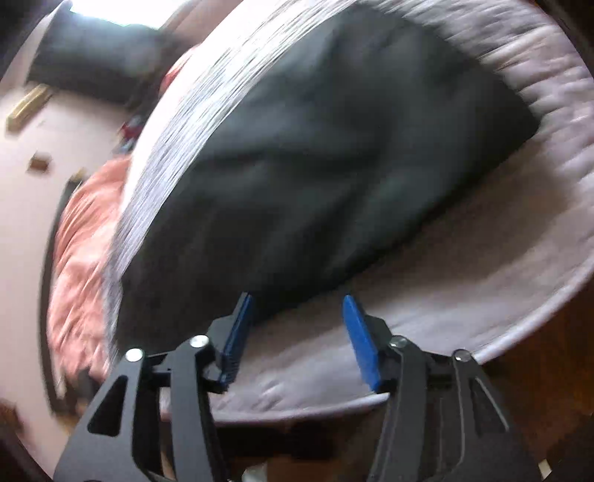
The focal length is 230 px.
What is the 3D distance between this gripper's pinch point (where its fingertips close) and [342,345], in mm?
42

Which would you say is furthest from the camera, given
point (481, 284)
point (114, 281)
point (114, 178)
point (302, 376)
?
point (114, 178)

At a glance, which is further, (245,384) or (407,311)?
(245,384)

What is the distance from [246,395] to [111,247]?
0.931 m

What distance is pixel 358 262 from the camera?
0.483 feet

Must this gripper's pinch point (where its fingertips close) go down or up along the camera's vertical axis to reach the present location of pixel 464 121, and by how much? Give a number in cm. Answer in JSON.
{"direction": "up", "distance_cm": 12.1}

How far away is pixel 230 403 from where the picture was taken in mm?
212

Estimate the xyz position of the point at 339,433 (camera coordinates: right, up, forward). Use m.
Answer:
(0.028, -0.131, 0.116)

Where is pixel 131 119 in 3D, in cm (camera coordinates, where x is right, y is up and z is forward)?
(-226.6, 169.0, 210.8)

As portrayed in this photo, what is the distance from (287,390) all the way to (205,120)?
448 mm

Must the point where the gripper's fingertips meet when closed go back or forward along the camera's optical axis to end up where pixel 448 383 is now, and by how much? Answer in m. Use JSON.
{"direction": "back", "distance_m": 0.070}

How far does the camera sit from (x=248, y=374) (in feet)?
0.648

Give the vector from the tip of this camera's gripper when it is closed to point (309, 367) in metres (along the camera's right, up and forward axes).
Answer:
(0.006, -0.055, 0.022)

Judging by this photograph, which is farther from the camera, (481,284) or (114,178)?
(114,178)

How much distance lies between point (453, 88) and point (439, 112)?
1.20 inches

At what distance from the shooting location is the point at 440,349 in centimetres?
9.9

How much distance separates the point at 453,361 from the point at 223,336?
0.093 metres

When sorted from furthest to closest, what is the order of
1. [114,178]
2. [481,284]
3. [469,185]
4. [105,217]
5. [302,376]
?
[114,178], [105,217], [302,376], [469,185], [481,284]

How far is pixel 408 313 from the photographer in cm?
11.7

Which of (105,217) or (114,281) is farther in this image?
(105,217)

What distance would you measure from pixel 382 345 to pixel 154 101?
339.8cm

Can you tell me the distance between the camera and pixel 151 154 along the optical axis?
0.655 meters

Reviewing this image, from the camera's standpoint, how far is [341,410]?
0.392 feet

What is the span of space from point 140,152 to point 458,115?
1330 mm

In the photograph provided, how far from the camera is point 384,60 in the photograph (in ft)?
0.477

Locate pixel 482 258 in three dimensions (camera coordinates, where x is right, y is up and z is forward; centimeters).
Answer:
(10.3, -0.8, 9.7)

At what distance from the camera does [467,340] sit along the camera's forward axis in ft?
0.297
